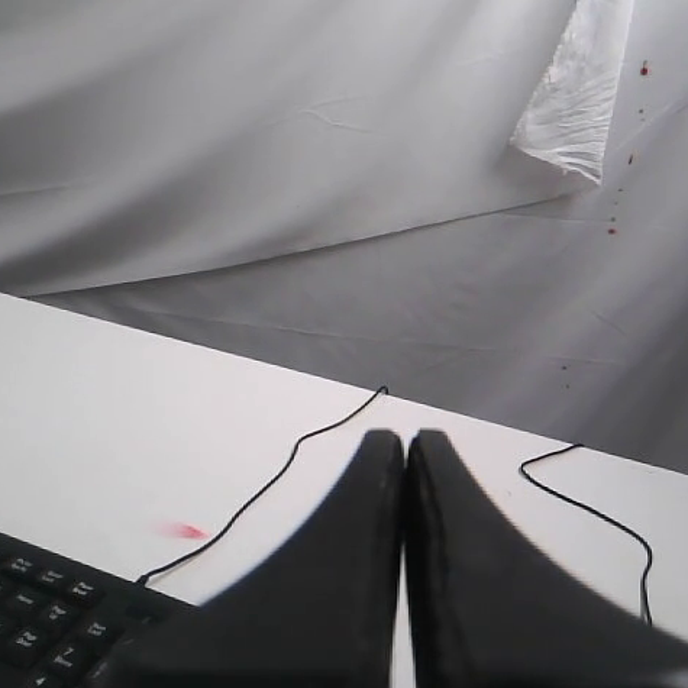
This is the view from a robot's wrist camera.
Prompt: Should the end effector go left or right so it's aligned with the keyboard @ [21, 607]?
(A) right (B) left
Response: (B) left

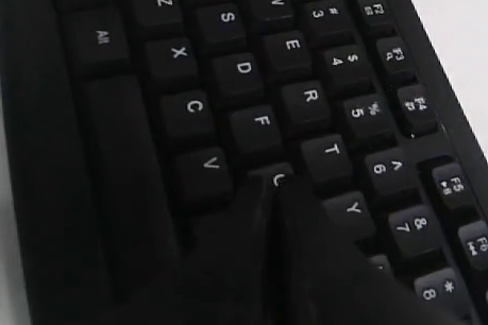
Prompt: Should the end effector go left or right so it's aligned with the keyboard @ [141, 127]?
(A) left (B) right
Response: (A) left

